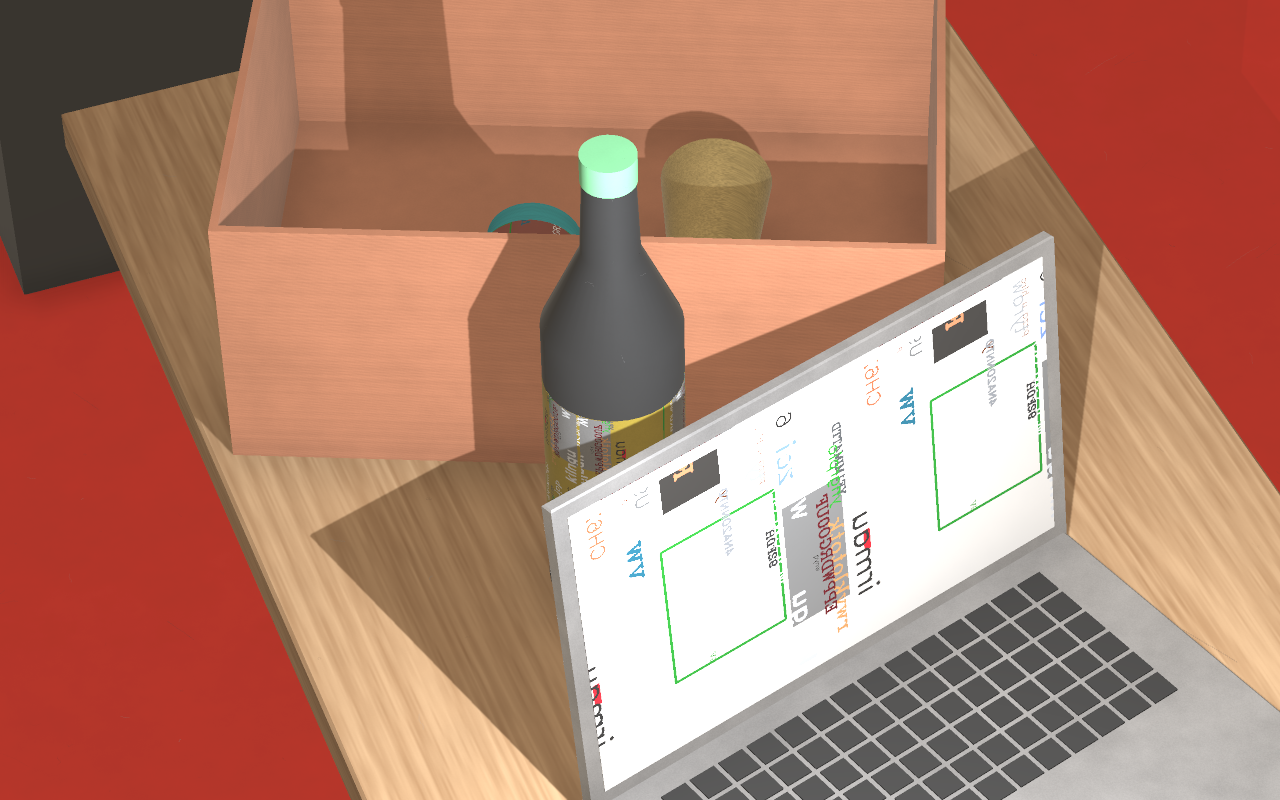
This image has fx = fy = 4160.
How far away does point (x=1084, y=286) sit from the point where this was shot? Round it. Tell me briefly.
The depth is 2.5 meters.
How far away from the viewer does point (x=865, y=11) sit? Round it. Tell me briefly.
Approximately 2.5 meters.
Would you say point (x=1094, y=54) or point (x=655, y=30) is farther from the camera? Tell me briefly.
My answer is point (x=1094, y=54).
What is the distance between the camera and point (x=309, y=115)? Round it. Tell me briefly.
2.6 meters, roughly.
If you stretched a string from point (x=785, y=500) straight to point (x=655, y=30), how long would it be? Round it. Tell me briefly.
Roughly 0.5 meters in a straight line.
